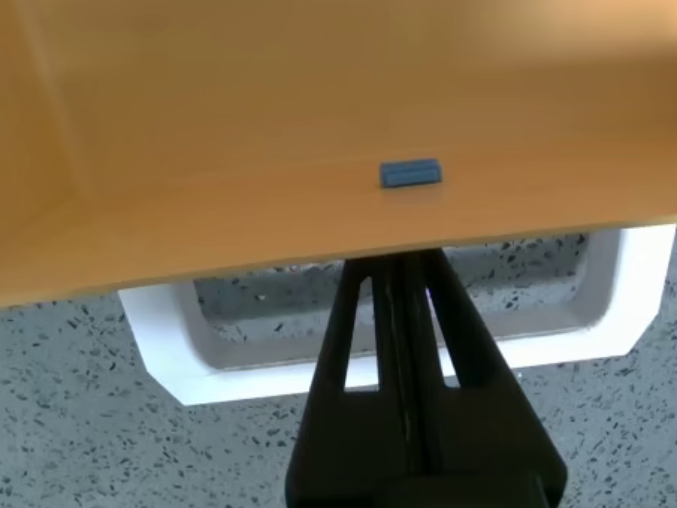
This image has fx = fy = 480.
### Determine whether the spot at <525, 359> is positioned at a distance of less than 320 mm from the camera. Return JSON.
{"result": true}

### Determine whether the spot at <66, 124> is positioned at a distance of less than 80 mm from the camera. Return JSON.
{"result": false}

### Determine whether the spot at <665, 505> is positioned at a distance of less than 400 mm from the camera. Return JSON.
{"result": true}

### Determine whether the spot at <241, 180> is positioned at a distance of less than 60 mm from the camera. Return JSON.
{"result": false}

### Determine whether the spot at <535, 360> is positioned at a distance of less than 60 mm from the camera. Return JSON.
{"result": false}

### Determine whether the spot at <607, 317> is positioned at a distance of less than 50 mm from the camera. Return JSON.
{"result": false}

